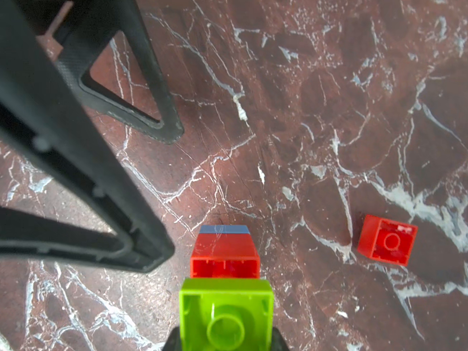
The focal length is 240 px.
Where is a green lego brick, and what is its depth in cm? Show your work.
Pixel: (225, 307)
Opposite edges: (182, 349), (270, 349)
Apparent size = 270 - 182 = 88 px
Actual size: about 3.0 cm
Distance = focal length * actual size / apparent size = 240 * 3.0 / 88 = 8.2 cm
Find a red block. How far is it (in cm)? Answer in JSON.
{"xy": [388, 237], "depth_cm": 20.1}
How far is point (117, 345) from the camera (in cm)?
22.0
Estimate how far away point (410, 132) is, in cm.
20.8
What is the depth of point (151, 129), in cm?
15.3
